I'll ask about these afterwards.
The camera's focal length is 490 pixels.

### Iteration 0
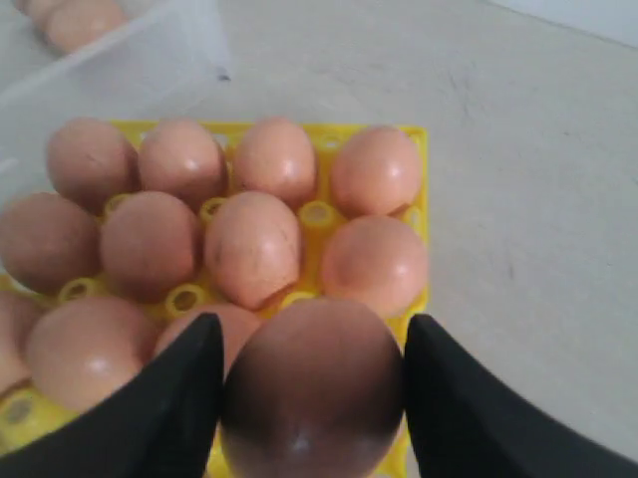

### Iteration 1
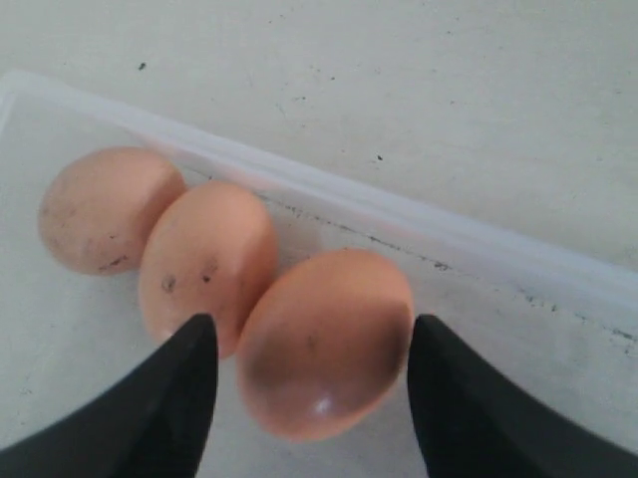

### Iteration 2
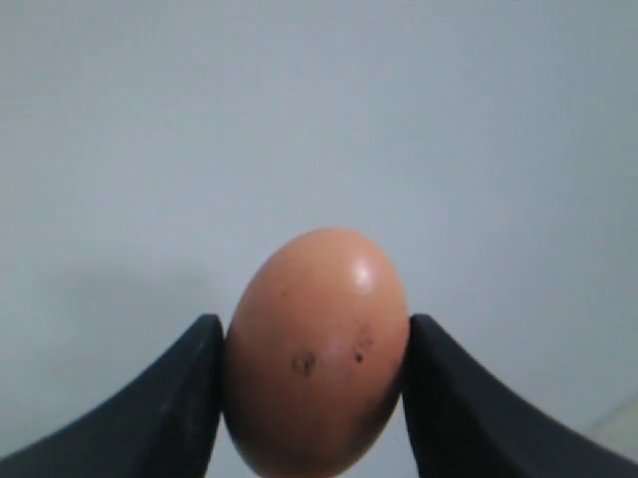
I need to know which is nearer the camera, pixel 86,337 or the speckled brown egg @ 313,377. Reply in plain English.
The speckled brown egg @ 313,377 is closer to the camera.
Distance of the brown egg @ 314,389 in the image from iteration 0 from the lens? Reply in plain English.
Maybe 9.7 cm.
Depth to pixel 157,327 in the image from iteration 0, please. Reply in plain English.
19.2 cm.
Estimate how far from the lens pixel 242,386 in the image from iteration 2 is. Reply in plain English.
About 10.3 cm from the camera.
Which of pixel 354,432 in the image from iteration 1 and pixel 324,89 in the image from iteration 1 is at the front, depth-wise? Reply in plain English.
It's pixel 354,432 in the image from iteration 1.
